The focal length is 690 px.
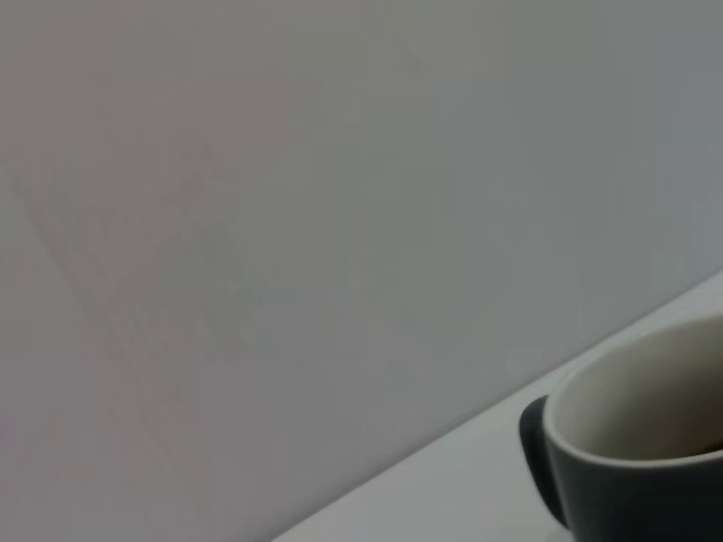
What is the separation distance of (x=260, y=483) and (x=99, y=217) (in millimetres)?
180

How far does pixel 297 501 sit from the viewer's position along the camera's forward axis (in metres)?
0.422

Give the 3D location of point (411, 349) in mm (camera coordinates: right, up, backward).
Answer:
(36, -48, -434)

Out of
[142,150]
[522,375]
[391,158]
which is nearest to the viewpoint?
[142,150]

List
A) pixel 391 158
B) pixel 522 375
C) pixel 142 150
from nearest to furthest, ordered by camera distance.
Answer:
pixel 142 150
pixel 391 158
pixel 522 375

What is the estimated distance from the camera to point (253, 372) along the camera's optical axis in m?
0.403

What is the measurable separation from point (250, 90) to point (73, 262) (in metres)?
0.133

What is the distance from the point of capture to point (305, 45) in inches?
15.34

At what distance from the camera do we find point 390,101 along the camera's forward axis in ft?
1.341

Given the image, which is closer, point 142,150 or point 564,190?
point 142,150

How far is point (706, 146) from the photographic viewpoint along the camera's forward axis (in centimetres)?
48.3

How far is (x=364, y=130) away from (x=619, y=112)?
17.8 cm

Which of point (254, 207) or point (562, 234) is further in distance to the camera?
point (562, 234)

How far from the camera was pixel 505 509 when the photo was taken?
35.3 centimetres

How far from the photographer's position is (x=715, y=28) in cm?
47.1

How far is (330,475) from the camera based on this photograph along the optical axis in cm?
42.6

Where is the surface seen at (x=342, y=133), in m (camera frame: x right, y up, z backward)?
(-0.006, 0.082, -0.402)

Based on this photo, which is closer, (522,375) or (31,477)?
(31,477)

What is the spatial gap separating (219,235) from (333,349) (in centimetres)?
9.7

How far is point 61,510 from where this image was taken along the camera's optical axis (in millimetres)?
380

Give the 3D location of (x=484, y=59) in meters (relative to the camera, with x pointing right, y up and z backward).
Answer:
(0.080, 0.132, -0.424)

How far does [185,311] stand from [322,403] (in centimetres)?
10.0

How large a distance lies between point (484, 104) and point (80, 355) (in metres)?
0.277
